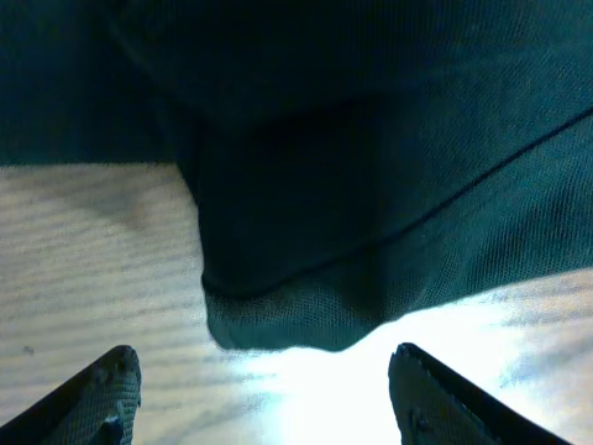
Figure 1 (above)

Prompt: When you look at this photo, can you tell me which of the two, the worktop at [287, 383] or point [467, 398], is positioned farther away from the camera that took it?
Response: worktop at [287, 383]

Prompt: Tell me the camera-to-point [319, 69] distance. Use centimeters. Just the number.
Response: 10.0

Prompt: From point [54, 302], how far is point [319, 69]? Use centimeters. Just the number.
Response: 11.3

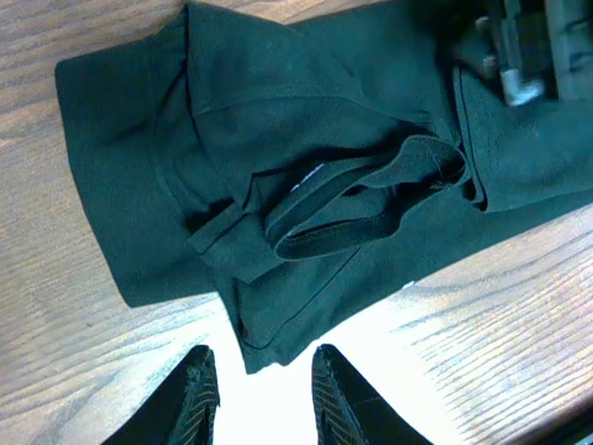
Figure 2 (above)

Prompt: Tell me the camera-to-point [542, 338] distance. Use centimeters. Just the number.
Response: 33.6

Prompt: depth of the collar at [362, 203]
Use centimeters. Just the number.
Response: 28.8

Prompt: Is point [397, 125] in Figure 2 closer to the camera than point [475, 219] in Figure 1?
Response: no

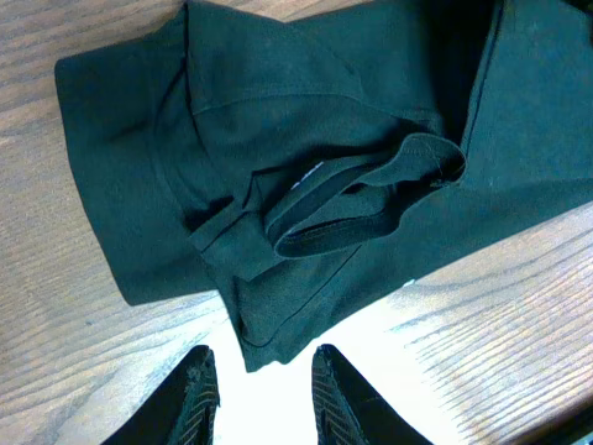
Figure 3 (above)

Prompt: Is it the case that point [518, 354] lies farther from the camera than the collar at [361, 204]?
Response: yes

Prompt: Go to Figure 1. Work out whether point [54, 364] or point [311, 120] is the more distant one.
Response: point [54, 364]

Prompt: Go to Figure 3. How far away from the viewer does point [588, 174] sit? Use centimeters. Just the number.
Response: 31.6

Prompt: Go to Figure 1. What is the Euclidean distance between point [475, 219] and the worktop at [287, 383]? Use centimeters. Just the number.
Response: 8.4

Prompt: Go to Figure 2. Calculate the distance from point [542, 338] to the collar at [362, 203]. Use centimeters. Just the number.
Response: 19.0

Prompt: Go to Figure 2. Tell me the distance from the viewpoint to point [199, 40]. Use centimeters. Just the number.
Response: 26.5

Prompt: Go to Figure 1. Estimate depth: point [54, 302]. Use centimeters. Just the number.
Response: 13.0

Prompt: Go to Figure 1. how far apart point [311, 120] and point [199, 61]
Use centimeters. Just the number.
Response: 3.2

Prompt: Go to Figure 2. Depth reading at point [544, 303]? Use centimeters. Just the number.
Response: 33.6

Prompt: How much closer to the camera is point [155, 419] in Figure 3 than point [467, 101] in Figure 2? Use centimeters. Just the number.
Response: 24.8

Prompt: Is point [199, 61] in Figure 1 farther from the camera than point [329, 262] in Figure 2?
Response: no

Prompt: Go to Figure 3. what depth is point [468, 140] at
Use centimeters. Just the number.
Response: 29.1

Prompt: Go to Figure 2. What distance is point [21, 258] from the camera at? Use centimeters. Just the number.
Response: 26.8

